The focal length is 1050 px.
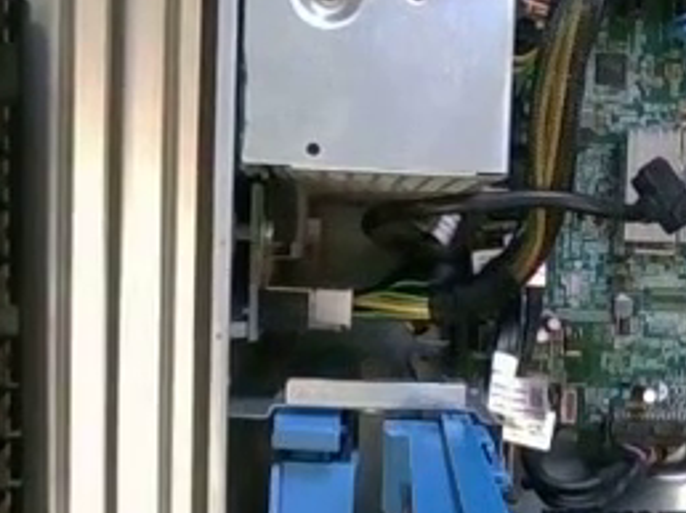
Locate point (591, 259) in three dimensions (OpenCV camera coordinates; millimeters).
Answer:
(95, 1, 397)

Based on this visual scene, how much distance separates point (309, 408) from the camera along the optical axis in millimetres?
259

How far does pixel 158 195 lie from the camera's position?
411mm

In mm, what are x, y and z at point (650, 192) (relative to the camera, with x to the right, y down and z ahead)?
(99, -20, 337)

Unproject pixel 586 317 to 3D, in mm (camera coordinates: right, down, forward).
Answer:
(93, 24, 397)

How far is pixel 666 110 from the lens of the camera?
396mm

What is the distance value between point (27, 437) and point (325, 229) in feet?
0.46

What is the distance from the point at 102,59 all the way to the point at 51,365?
0.12m

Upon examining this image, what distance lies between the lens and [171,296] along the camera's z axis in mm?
409

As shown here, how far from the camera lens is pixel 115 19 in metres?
0.41

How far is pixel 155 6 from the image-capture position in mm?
413

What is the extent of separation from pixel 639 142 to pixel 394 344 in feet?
0.42

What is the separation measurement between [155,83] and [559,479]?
0.22 m

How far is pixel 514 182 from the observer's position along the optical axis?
0.34 metres

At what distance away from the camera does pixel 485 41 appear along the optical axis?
0.25 m

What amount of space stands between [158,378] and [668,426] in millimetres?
199

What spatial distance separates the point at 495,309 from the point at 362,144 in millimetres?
101

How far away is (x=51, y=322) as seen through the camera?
41.1 cm
